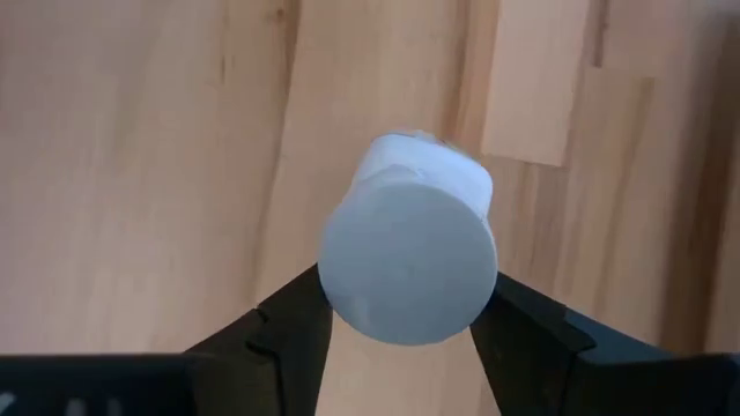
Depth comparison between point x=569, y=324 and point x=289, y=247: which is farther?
Point x=289, y=247

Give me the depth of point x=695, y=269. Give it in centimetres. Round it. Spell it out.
Nineteen centimetres

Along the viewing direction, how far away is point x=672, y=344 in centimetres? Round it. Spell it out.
Eighteen centimetres

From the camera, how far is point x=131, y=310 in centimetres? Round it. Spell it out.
Seventeen centimetres

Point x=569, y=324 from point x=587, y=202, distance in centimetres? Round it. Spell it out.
Fourteen centimetres

